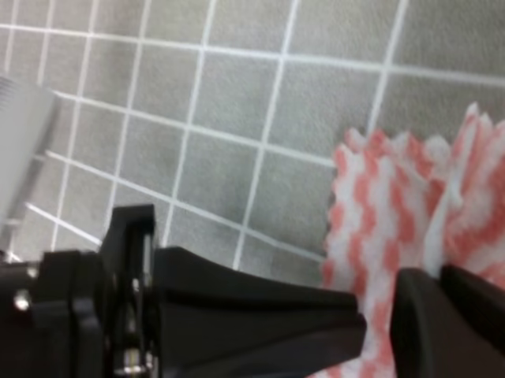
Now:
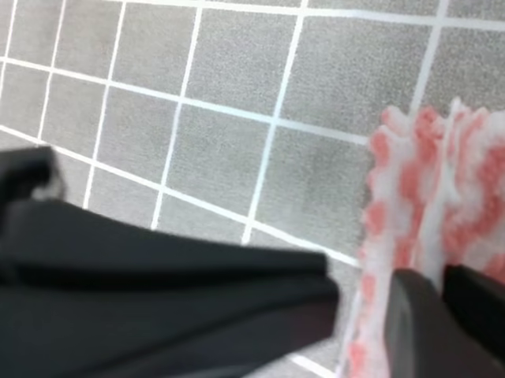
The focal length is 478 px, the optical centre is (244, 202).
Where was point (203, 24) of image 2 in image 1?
[204, 65]
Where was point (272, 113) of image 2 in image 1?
[261, 138]
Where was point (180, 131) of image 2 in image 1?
[187, 152]
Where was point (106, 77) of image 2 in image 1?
[126, 106]
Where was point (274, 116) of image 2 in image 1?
[263, 142]
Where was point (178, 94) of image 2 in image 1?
[186, 121]
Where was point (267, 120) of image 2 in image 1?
[256, 145]
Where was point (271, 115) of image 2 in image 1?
[260, 140]
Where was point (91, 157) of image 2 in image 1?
[114, 173]
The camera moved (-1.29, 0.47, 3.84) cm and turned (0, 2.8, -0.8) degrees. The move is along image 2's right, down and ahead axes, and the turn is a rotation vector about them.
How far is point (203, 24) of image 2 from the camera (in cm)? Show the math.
Match in image 1: (204, 65)
Lens distortion: small
With the camera's turn undone = (204, 65) rotated by (0, -2.8, 0.8) degrees = (182, 64)
Shift in y = 64 − 24 = 40 px
Pixels from centre = 64 − 202 = -138 px
Depth = (focal length × move down − pixels from centre × move ahead) / shift = (478 × 0.47 − (-138) × 3.84) / 40 = (224.66 − (-529.92)) / 40 = 754.58 / 40 = 18.9 cm
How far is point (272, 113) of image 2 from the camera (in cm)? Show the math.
Match in image 1: (261, 138)
Lens distortion: small
With the camera's turn undone = (261, 138) rotated by (0, -2.8, 0.8) degrees = (239, 138)
Shift in x = 239 − 272 = -33 px
Pixels from centre = 239 − 244 = -5 px
Depth = (focal length × move right − pixels from centre × move ahead) / shift = (478 × (-1.29) − (-5) × 3.84) / (-33) = (-616.62 − (-19.2)) / (-33) = -597.42 / (-33) = 18.1 cm
